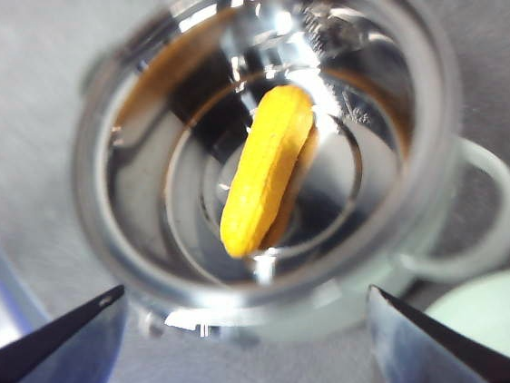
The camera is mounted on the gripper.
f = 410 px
1. Do you know how wide the yellow corn at pixel (267, 167) is?
0.041 meters
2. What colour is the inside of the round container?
Shiny silver
3. Determine the length of the yellow corn at pixel (267, 167).
0.137 meters
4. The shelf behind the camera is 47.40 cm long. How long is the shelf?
47.40 cm
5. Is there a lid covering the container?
No, it's open.
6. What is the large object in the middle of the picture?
It is a shiny metal pot with a handle on its side.
